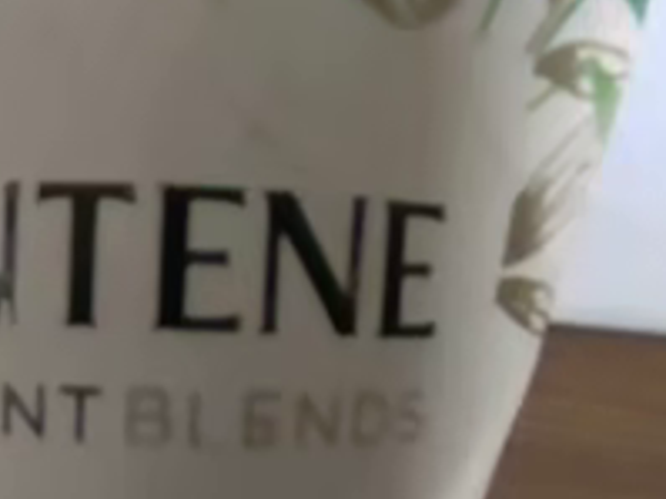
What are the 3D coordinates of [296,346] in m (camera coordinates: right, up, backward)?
(-0.002, -0.005, -0.052)

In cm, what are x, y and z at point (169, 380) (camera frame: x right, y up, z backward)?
(-0.8, -0.6, -5.0)

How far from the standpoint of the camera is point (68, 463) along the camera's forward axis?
51mm

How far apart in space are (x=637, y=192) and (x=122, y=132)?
0.211 meters

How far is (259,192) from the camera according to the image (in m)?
0.051

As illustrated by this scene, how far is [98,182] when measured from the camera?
0.049m

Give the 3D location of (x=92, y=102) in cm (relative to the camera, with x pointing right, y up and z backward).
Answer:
(-1.1, 0.7, -4.9)

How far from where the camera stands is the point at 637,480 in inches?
10.26

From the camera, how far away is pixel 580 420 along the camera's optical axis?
0.880 feet

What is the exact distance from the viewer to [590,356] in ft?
0.912

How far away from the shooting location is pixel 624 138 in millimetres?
235

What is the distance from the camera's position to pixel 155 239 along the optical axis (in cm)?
5.0

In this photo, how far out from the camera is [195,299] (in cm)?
5.0
